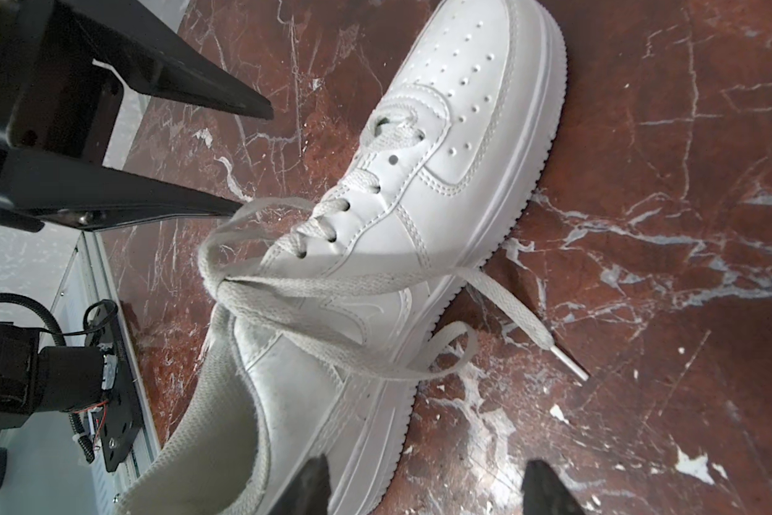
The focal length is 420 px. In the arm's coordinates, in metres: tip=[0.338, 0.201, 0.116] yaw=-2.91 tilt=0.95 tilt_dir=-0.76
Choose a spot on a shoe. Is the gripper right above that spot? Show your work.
Shoe: at (326, 314)
Where the gripper would land: (571, 425)
Gap right in the picture ≈ -0.065 m
Gap up in the picture ≈ 0.041 m
Picture right, in the arm's axes = (cos(yaw), sin(yaw)) = (cos(-2.91), sin(-2.91)) = (-0.973, -0.230)
Picture up, in the arm's axes = (-sin(yaw), cos(yaw)) = (0.230, -0.973)
Move = gap right * picture right + gap up * picture up = -0.065 * (-0.973, -0.230) + 0.041 * (0.230, -0.973) = (0.073, -0.025) m
Goal = tip + move = (0.338, 0.201) + (0.073, -0.025) = (0.411, 0.176) m
Length of the move = sqrt(0.073^2 + (-0.025)^2) = 0.077 m
Lined up (within 0.02 m)? 0.077 >= 0.02, so no
